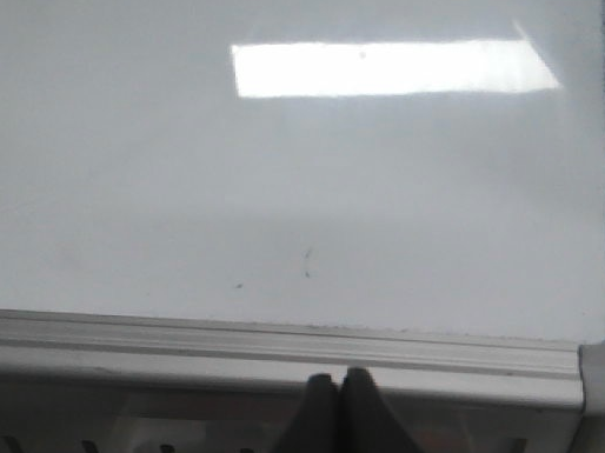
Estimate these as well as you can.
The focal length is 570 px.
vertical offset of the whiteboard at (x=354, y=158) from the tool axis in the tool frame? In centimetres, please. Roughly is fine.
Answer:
4 centimetres up
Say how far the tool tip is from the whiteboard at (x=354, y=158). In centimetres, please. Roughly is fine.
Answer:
9 centimetres
